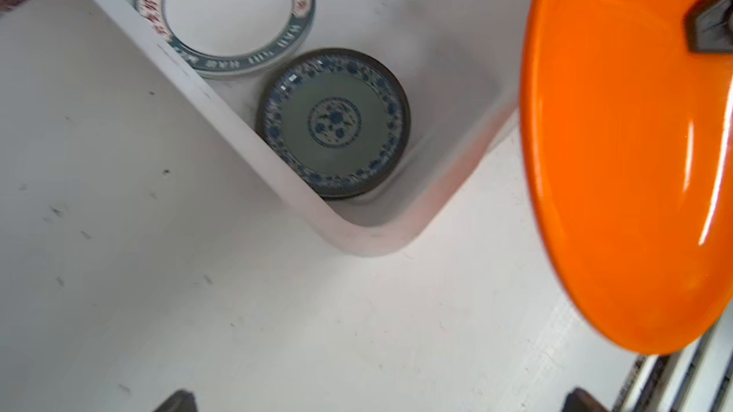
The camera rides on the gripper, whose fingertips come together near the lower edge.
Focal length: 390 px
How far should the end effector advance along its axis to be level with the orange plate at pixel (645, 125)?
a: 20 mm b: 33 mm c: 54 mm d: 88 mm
d
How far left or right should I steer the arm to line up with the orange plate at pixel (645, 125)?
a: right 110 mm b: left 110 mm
a
